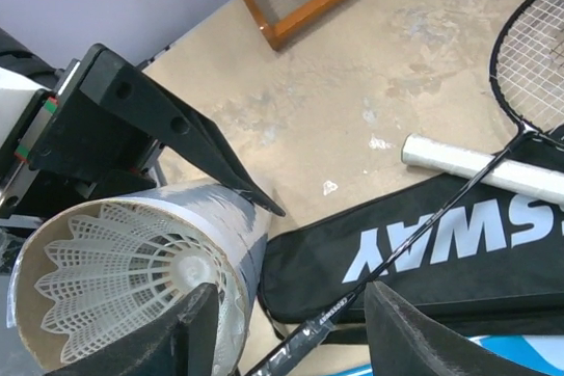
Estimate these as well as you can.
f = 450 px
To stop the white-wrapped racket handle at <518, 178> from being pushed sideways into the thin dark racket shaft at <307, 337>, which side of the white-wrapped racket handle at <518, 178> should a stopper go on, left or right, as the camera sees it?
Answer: left
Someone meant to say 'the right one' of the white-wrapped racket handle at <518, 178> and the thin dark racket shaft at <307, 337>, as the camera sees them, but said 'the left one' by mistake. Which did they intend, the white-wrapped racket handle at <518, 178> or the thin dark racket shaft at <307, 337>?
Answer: the white-wrapped racket handle
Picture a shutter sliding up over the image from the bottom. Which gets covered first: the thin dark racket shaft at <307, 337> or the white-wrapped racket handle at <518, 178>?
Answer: the thin dark racket shaft
